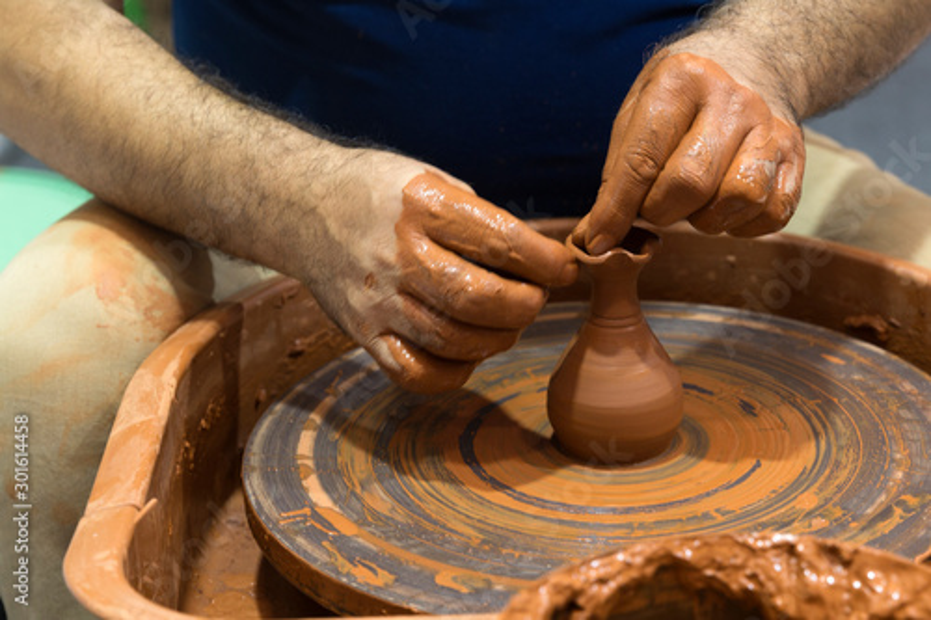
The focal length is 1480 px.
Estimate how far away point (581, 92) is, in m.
0.847
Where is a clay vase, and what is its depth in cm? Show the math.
Location: (615, 367)
Edges: (611, 464), (632, 229)
Size in the image = sqrt((632 - 611)**2 + (464 - 229)**2) = 236 px
True size ~ 10.5 cm
Depth = focal length * true size / size in the image = 1480 * 10.5 / 236 = 65.8 cm
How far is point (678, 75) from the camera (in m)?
0.628
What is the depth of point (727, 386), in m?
0.733
